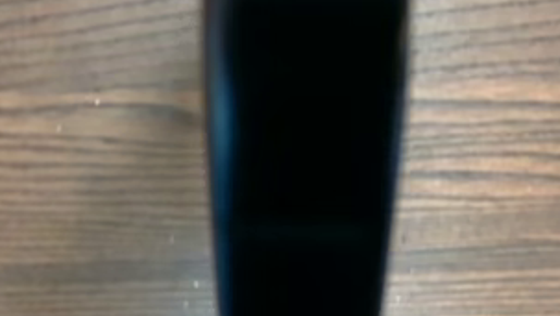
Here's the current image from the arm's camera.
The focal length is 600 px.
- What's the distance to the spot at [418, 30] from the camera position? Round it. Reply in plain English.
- 0.24 m from the camera.
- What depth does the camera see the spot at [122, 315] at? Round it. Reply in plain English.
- Roughly 0.26 m from the viewpoint.
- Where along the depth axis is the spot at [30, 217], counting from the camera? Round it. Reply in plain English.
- 0.25 m or so.
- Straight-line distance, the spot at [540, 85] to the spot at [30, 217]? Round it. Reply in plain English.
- I get 0.22 m.
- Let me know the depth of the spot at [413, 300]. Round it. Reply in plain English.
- It's roughly 0.26 m from the lens.
